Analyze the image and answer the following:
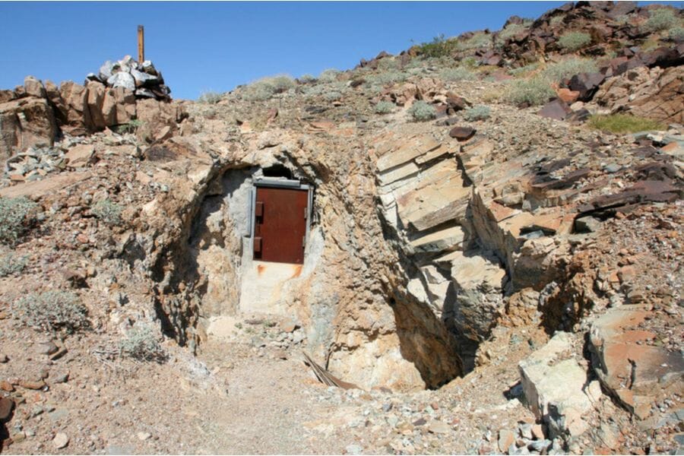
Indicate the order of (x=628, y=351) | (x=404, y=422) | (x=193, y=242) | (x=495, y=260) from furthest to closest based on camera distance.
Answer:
(x=193, y=242)
(x=495, y=260)
(x=404, y=422)
(x=628, y=351)

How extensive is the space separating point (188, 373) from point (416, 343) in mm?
4677

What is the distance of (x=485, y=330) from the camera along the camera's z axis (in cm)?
671

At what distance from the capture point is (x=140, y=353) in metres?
5.44

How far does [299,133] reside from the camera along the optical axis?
31.2 ft

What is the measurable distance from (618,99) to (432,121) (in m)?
3.38

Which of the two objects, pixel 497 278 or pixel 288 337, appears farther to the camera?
pixel 288 337

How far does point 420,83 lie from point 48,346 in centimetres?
884

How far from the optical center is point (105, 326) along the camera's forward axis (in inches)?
219

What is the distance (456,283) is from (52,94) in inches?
298

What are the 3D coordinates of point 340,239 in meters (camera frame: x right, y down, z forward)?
(-0.02, 0.23, 9.23)

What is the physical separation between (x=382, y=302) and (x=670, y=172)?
5277mm

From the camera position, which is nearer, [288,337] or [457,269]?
[457,269]

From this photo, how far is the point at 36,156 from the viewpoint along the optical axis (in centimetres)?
777

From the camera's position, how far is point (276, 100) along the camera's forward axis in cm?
1136

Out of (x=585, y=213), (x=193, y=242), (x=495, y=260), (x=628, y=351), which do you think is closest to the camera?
(x=628, y=351)

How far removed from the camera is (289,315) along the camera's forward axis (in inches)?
364

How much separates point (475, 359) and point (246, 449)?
341 cm

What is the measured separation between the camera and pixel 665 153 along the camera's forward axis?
20.9ft

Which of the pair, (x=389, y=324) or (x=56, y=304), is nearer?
(x=56, y=304)

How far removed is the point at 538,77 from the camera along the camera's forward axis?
1107 cm

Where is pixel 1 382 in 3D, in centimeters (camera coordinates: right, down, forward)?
(-291, 133, 408)

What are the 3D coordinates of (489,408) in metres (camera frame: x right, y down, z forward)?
(1.38, 1.69, 4.46)
